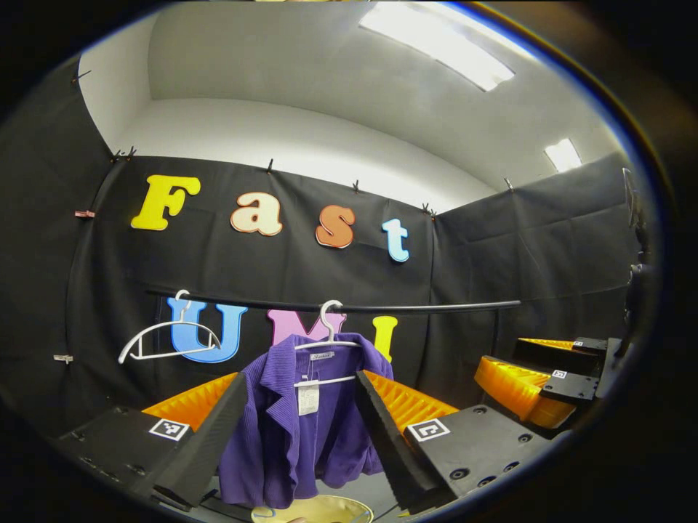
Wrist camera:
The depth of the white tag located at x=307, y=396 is 40 cm.
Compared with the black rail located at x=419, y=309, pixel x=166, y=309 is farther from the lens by 23 cm.
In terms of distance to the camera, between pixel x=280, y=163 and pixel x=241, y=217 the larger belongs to pixel x=280, y=163.
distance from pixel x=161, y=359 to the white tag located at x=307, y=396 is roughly 67 cm
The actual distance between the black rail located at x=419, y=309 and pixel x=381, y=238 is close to 84 cm.
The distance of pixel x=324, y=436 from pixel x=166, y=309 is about 76 cm.
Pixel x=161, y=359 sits 60 cm from the camera.
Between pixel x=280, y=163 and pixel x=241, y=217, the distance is 45 cm.
